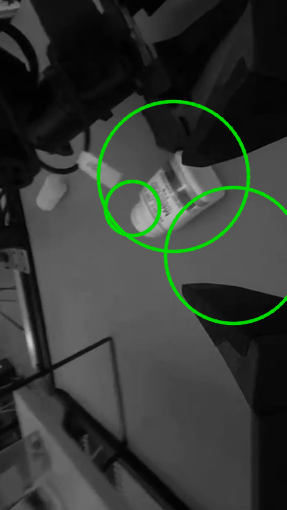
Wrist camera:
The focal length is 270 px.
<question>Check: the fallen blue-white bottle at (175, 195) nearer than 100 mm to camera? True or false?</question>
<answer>False</answer>
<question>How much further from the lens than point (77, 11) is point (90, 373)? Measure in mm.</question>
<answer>My estimate is 339 mm.</answer>
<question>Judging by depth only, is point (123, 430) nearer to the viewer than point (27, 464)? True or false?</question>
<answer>False</answer>
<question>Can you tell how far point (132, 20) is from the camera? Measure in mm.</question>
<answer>About 205 mm.</answer>
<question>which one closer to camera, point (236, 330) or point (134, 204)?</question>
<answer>It's point (236, 330).</answer>
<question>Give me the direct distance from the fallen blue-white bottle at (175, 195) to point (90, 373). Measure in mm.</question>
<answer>Approximately 397 mm.</answer>
